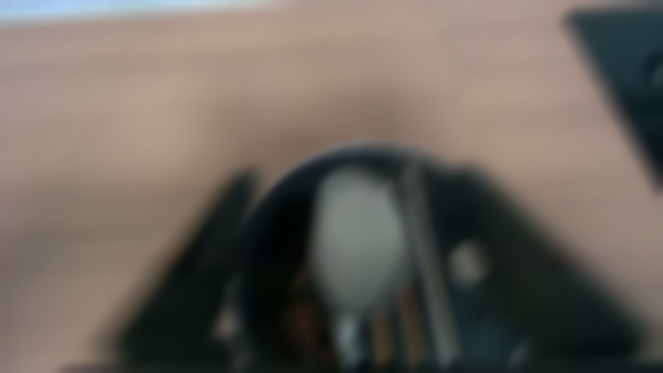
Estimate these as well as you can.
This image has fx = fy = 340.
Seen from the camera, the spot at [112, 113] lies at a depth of 16.3 in.
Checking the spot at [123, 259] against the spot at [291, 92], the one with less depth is the spot at [123, 259].
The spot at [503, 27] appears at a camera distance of 17.9 in.
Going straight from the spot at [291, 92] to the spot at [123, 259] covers 10.5 in.
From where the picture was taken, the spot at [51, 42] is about 18.1 in away.
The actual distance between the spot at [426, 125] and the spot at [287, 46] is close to 8.6 in.
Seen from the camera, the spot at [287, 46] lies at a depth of 18.1 in.
